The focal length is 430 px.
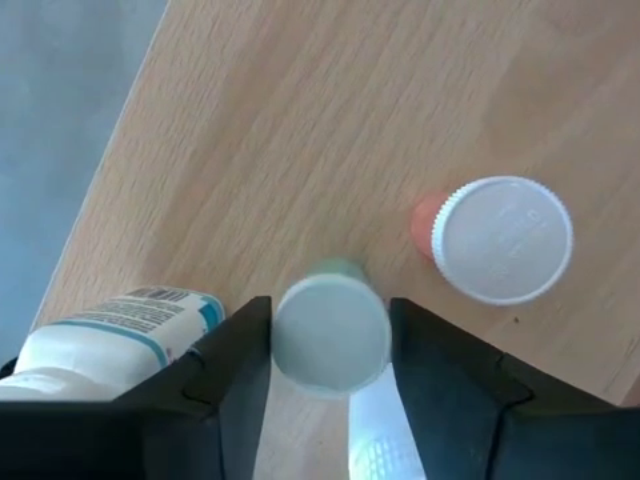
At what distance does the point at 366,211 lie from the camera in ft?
0.494

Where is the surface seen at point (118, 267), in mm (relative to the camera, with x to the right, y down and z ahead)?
(-77, 10, 161)

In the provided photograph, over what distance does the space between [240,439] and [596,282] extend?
131mm

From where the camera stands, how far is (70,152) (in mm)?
1200

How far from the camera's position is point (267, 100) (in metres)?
0.150

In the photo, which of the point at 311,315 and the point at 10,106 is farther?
the point at 10,106

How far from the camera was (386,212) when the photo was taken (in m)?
0.150

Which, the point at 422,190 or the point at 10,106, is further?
the point at 10,106

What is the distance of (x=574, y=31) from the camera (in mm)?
139

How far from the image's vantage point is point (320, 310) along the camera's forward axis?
9.3cm

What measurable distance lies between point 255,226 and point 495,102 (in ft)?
0.296

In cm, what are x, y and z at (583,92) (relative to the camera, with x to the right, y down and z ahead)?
(8.3, -4.7, 14.1)

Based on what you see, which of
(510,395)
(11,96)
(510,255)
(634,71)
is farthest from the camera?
(11,96)

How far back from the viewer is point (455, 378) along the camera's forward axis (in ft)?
0.241

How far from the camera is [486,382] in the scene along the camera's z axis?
6.6cm

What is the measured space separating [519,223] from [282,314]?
52 millimetres

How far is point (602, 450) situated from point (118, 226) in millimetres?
158

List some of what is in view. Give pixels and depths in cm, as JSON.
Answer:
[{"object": "blue label", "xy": [123, 332], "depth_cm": 10.4}, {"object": "white cap", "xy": [331, 332], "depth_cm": 9.3}]
